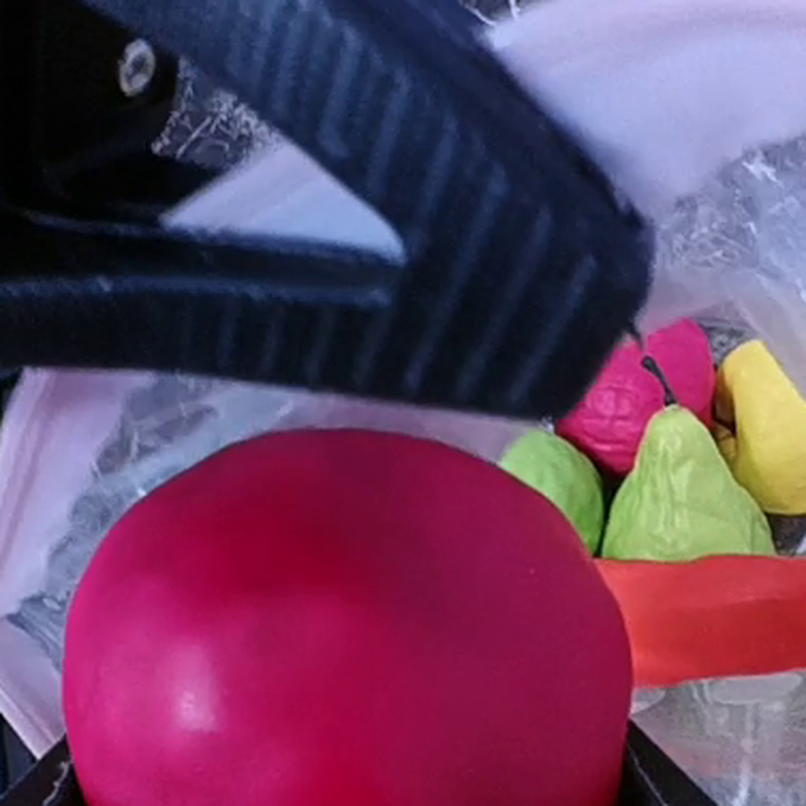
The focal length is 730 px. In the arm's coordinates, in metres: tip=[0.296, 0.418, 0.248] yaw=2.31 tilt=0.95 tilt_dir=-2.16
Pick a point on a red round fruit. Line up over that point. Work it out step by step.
Red round fruit: pixel (347, 657)
Spot straight below the gripper: (357, 758)
Error right in the picture ~ 0.011 m
Error up in the picture ~ 0.010 m
Picture right, in the arm's axes = (cos(yaw), sin(yaw)) = (cos(2.31), sin(2.31)) = (-0.674, 0.739)
Picture up, in the arm's axes = (-sin(yaw), cos(yaw)) = (-0.739, -0.674)
Move = error right * picture right + error up * picture up = 0.011 * (-0.674, 0.739) + 0.010 * (-0.739, -0.674) = (-0.015, 0.001) m
New position = tip + move = (0.296, 0.418) + (-0.015, 0.001) = (0.281, 0.419) m
Distance to move = sqrt((-0.015)**2 + 0.001**2) = 0.015 m
Lined up to begin with (within 0.02 m)? 0.015 < 0.02, so yes
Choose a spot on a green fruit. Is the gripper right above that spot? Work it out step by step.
Green fruit: pixel (541, 460)
Spot straight below the gripper: (357, 758)
Error right in the picture ~ 0.020 m
Error up in the picture ~ 0.102 m
Picture right, in the arm's axes = (cos(yaw), sin(yaw)) = (cos(2.31), sin(2.31)) = (-0.674, 0.739)
Picture up, in the arm's axes = (-sin(yaw), cos(yaw)) = (-0.739, -0.674)
Move = error right * picture right + error up * picture up = 0.020 * (-0.674, 0.739) + 0.102 * (-0.739, -0.674) = (-0.089, -0.054) m
New position = tip + move = (0.296, 0.418) + (-0.089, -0.054) = (0.207, 0.364) m
Distance to move = sqrt((-0.089)**2 + (-0.054)**2) = 0.104 m
Lined up (within 0.02 m)? 0.104 >= 0.02, so no
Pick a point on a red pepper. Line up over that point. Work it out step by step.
Red pepper: pixel (719, 614)
Spot straight below the gripper: (357, 758)
Error right in the picture ~ 0.065 m
Error up in the picture ~ 0.026 m
Picture right, in the arm's axes = (cos(yaw), sin(yaw)) = (cos(2.31), sin(2.31)) = (-0.674, 0.739)
Picture up, in the arm's axes = (-sin(yaw), cos(yaw)) = (-0.739, -0.674)
Move = error right * picture right + error up * picture up = 0.065 * (-0.674, 0.739) + 0.026 * (-0.739, -0.674) = (-0.063, 0.031) m
New position = tip + move = (0.296, 0.418) + (-0.063, 0.031) = (0.233, 0.449) m
Distance to move = sqrt((-0.063)**2 + 0.031**2) = 0.070 m
Lined up to begin with (within 0.02 m)? 0.070 >= 0.02, so no
